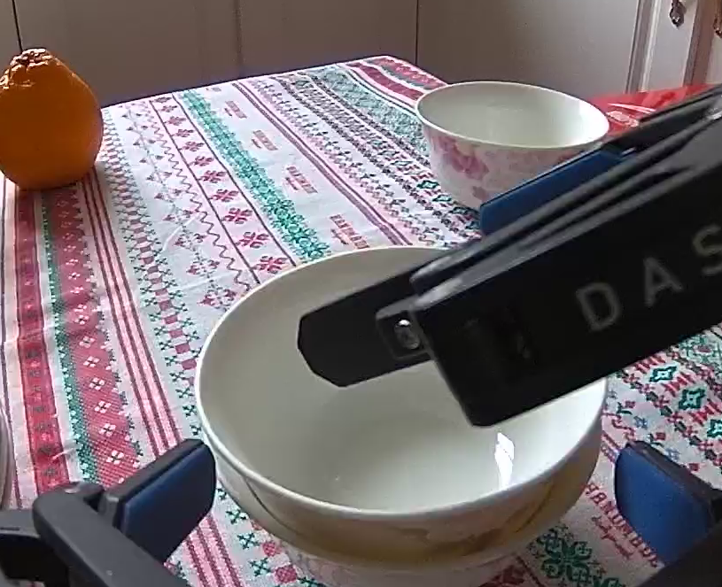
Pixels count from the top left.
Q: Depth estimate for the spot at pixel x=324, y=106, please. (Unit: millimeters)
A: 513 millimeters
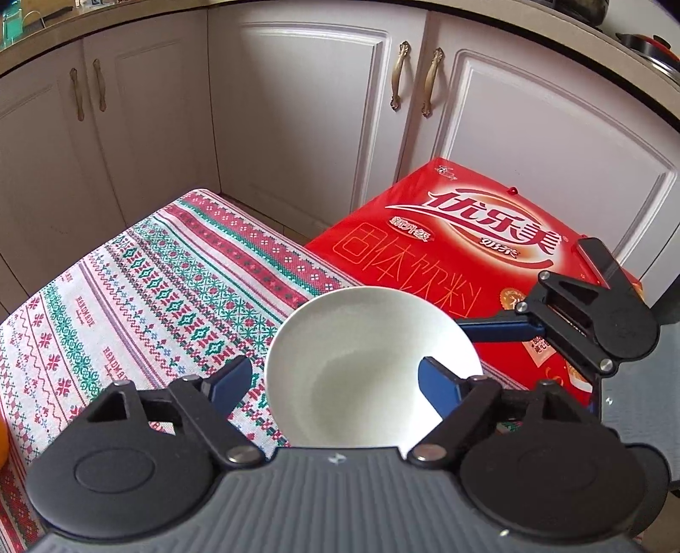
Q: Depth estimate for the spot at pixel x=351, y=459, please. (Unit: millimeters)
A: 55 millimeters
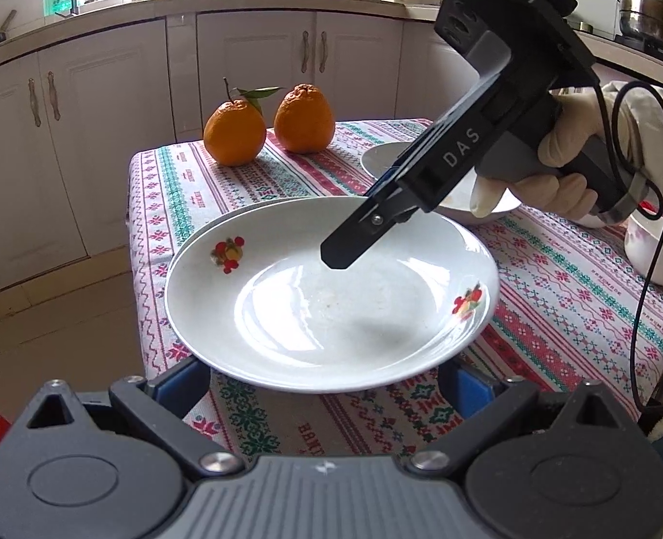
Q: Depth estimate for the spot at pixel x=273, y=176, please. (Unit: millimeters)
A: 399 millimeters
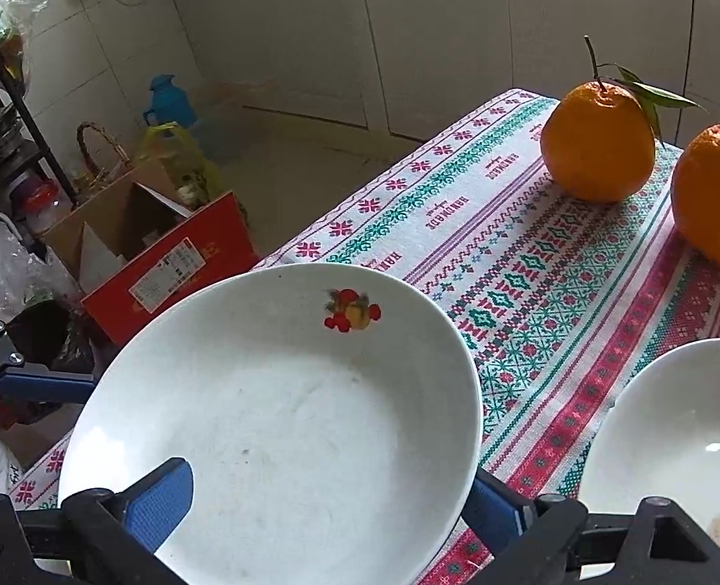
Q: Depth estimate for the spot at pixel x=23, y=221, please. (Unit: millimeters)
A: 1137 millimeters
